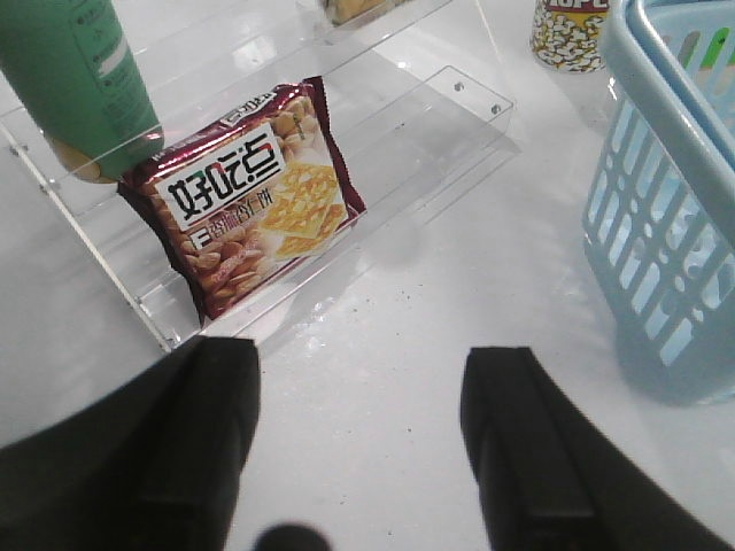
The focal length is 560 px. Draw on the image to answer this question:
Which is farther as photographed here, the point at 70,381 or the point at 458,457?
the point at 70,381

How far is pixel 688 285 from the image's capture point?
1.009 ft

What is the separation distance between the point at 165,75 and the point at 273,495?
43.3 centimetres

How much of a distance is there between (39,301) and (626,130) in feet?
1.388

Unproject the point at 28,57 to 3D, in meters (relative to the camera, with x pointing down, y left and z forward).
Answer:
(-0.095, 0.169, 0.281)

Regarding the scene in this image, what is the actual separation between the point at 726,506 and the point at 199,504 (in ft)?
1.199

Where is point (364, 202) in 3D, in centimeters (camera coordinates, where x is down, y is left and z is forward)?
(-4.0, 0.3, 47.4)

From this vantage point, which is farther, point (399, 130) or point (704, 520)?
point (399, 130)

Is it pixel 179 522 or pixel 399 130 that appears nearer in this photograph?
pixel 179 522

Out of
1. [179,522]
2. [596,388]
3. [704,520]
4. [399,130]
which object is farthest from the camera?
[399,130]

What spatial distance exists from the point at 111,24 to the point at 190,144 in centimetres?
7.4

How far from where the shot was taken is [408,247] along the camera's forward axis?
44.6cm

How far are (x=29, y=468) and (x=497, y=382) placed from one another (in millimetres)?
72

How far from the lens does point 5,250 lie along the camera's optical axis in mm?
453

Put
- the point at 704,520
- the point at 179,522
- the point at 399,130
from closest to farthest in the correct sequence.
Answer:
the point at 179,522
the point at 704,520
the point at 399,130

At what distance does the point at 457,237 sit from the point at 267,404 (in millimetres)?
195

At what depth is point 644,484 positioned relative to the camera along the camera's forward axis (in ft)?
0.248

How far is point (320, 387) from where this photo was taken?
37.8 cm

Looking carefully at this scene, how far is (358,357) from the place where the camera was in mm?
390

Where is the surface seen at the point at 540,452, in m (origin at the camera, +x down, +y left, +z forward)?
(0.030, -0.025, 0.083)

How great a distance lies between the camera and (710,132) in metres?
0.248

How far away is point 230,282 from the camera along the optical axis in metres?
0.379

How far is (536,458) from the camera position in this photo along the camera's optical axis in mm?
82
